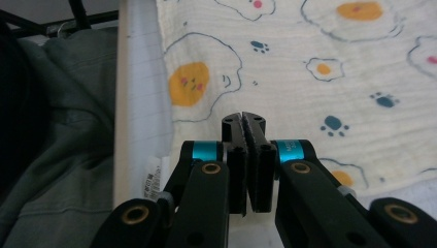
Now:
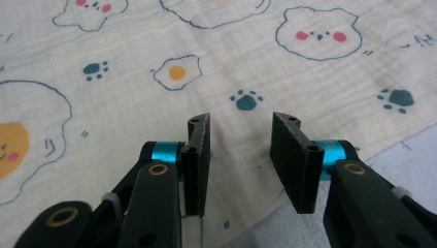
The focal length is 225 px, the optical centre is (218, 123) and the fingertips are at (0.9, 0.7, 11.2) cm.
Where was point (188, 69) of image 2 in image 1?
[332, 69]
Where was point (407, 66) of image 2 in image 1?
out of view
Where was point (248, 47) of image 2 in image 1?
[383, 61]
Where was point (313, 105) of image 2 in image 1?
out of view
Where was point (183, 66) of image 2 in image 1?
[329, 66]
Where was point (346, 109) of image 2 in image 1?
out of view
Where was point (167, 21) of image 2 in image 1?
[311, 30]
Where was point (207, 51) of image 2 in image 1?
[347, 58]
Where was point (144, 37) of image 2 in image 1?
[294, 38]
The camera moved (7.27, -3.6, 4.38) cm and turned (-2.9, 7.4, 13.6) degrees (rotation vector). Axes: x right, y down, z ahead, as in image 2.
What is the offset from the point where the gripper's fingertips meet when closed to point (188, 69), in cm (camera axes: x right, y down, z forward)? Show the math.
Match in image 1: (332, 69)
Lens distortion: small
Without the rotation = (332, 69) rotated by (2.9, -7.4, -13.6) degrees = (283, 39)
Shift in x = 283 − 188 = 95 px
Pixels from centre = 283 − 218 = 65 px
Depth = (focal length × move right − pixels from centre × move ahead) ÷ shift = (225 × 7.27 − 65 × 4.38) ÷ 95 = (1635.75 − 284.7) ÷ 95 = 1351.05 ÷ 95 = 14.2 cm
Right of the camera = (x − centre x) × depth ÷ focal length = (188 − 218) × 14.2 ÷ 225 = -1.9 cm
Down from the camera = (y − centre y) × depth ÷ focal length = (69 − 123) × 14.2 ÷ 225 = -3.4 cm
Offset = (right, down, depth) − fingertips = (-1.9, -3.4, 14.2) − (0.9, 0.7, 11.2) = (-2.8, -4.1, 3.0) cm
Between the fingers? no
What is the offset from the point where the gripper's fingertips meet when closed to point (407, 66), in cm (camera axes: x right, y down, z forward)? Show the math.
Match in image 1: out of view, so can't triangulate
Depth ≈ 12.9 cm
Right of the camera ≈ 11.0 cm
Down from the camera ≈ -3.3 cm
Offset = (right, down, depth) − fingertips = (11.0, -3.3, 12.9) − (0.9, 0.7, 11.2) = (10.1, -4.0, 1.7) cm
Between the fingers? no
